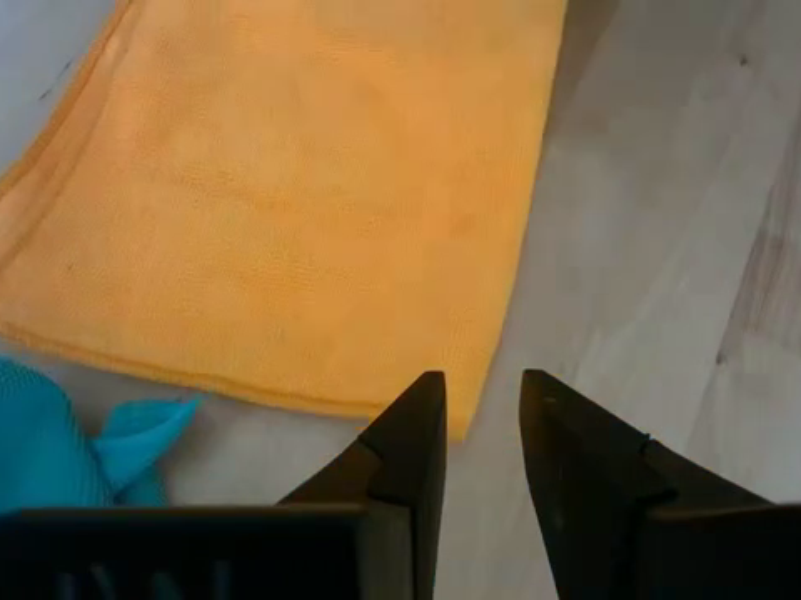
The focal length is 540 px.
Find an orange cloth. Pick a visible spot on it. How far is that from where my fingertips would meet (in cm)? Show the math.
Where the fingertips would meet: pixel (477, 400), depth ≈ 11.0 cm
Orange cloth: pixel (242, 239), depth ≈ 21.7 cm
Forward = object depth − fingertip depth = 21.7 − 11.0 = 10.7 cm
Right of the fingertips ≈ -8.4 cm
Down from the fingertips ≈ -4.6 cm
Total distance = √(forward² + right² + down²) = √(10.7² + (-8.4)² + (-4.6)²) = 14.4 cm
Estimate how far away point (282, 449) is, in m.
0.193
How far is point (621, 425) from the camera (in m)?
0.078
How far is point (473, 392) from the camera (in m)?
0.199
